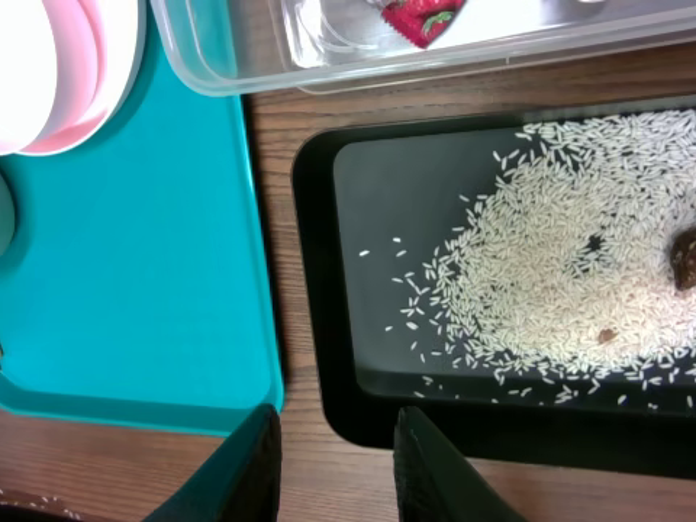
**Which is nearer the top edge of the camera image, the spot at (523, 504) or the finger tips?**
the finger tips

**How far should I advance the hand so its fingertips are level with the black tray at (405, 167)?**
0.190m

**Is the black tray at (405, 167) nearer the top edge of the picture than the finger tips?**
yep

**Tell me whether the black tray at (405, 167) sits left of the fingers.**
nope

